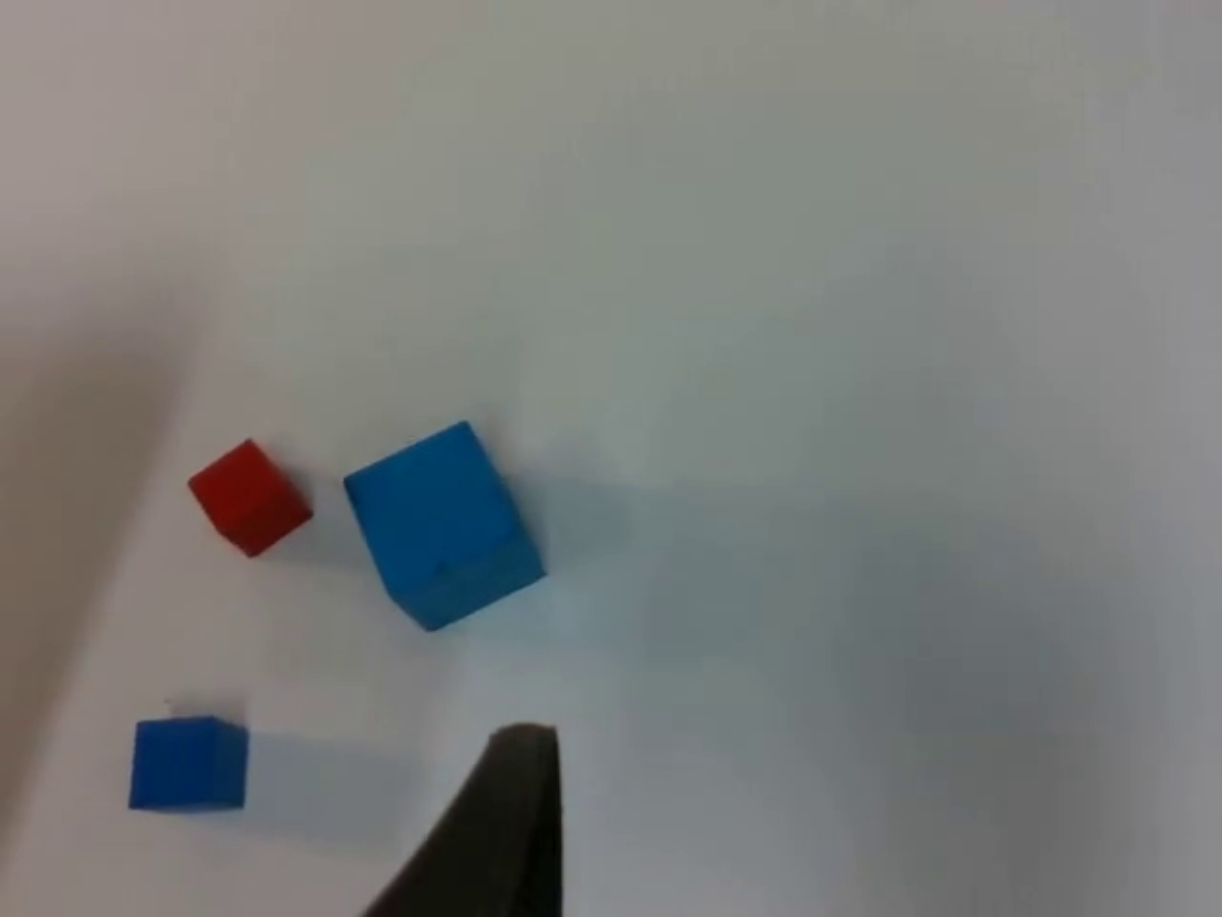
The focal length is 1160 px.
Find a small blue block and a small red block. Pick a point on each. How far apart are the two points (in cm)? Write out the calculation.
Small blue block: at (188, 763), depth ~ 39.9 cm
Small red block: at (249, 497), depth ~ 43.6 cm
Gap across the image ~ 9.1 cm
Depth gap = 43.6 - 39.9 = 3.7 cm
Total distance = sqrt(gap across the image**2 + depth gap**2) = sqrt(9.1**2 + 3.7**2) = 9.8 cm
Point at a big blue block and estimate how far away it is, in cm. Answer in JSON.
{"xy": [442, 524], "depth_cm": 39.9}
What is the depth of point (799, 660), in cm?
41.4
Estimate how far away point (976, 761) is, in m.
0.393
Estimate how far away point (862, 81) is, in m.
0.514
